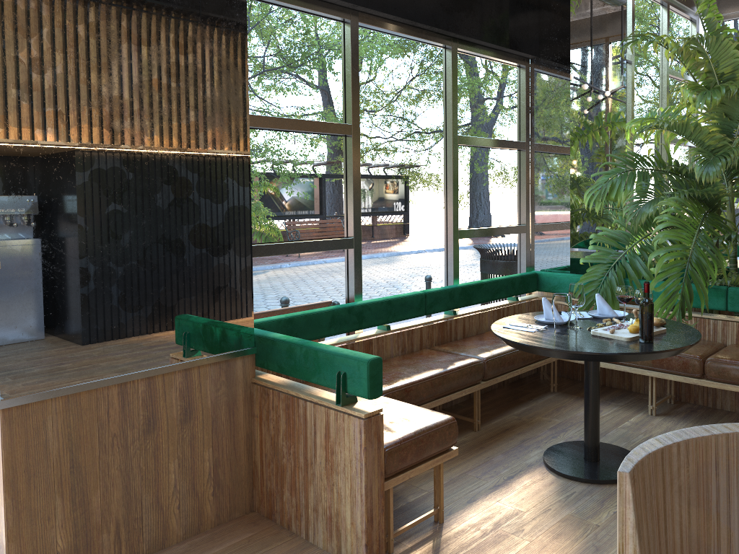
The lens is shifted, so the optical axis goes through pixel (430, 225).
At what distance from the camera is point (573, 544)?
8.90 feet

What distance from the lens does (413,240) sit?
446 centimetres

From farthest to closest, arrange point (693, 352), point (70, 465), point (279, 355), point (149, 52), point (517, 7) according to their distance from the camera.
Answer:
point (517, 7)
point (693, 352)
point (279, 355)
point (149, 52)
point (70, 465)

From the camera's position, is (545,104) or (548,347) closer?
(548,347)

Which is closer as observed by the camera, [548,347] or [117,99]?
[117,99]

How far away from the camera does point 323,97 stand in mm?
3846

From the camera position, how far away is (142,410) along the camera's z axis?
2.63 m

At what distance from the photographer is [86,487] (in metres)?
2.47

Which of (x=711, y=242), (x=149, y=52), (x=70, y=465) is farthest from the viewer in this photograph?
(x=711, y=242)

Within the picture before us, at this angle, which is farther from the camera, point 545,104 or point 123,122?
point 545,104

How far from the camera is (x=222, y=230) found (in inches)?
113

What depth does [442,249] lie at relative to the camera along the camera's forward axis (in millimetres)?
4699

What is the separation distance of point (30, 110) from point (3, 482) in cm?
133

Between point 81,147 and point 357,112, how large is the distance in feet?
5.96

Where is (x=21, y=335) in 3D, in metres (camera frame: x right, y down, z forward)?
(-1.47, 0.39, 2.30)

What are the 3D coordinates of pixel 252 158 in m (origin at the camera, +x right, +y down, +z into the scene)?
(-0.97, -0.37, 3.49)

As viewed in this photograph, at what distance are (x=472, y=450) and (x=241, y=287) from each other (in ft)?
5.56

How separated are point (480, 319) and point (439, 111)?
61.2 inches

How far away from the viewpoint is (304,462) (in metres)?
2.76

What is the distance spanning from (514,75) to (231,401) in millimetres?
3545

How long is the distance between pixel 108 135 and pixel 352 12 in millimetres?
1876

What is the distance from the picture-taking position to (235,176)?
293 centimetres

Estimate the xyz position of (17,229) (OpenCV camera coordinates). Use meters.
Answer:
(-1.47, 0.01, 2.28)
